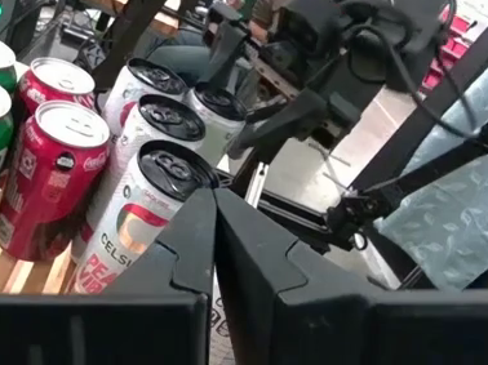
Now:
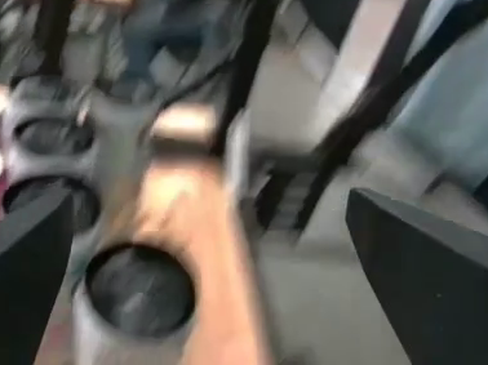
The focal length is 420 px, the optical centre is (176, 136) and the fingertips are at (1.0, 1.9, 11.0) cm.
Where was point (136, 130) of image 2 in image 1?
[227, 139]
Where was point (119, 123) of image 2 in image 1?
[215, 127]
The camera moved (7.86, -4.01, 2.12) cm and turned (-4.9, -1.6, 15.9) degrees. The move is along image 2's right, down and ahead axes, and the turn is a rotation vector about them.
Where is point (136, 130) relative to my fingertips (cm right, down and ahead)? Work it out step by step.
Match in image 1: (227, 139)
Lens distortion: small
Corrected for the turn = (227, 139) rotated by (4.9, 1.6, -15.9) degrees = (233, 88)
Shift in x = 233 - 136 = 97 px
Pixels from centre = 233 - 176 = 57 px
Depth = (focal length * move right - pixels from centre * move ahead) / shift = (420 * 7.86 - 57 * 2.12) / 97 = (3301.2 - 120.84) / 97 = 3180.36 / 97 = 32.8 cm
Right of the camera = (x - centre x) * depth / focal length = (136 - 176) * 32.8 / 420 = -3.1 cm
Down from the camera = (y - centre y) * depth / focal length = (130 - 136) * 32.8 / 420 = -0.5 cm
Offset = (right, down, depth) - fingertips = (-3.1, -0.5, 32.8) - (1.0, 1.9, 11.0) = (-4.1, -2.4, 21.8) cm
Is that point where the fingertips would close? no
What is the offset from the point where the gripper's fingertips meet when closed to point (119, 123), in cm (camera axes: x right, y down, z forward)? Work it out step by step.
Match in image 1: (215, 127)
Lens distortion: small
Corrected for the turn = (215, 127) rotated by (4.9, 1.6, -15.9) degrees = (218, 79)
Shift in x = 218 - 119 = 99 px
Pixels from centre = 218 - 176 = 42 px
Depth = (focal length * move right - pixels from centre * move ahead) / shift = (420 * 7.86 - 42 * 2.12) / 99 = (3301.2 - 89.04) / 99 = 3212.16 / 99 = 32.4 cm
Right of the camera = (x - centre x) * depth / focal length = (119 - 176) * 32.4 / 420 = -4.4 cm
Down from the camera = (y - centre y) * depth / focal length = (123 - 136) * 32.4 / 420 = -1.0 cm
Offset = (right, down, depth) - fingertips = (-4.4, -1.0, 32.4) - (1.0, 1.9, 11.0) = (-5.4, -2.9, 21.4) cm
Is that point where the fingertips would close? no
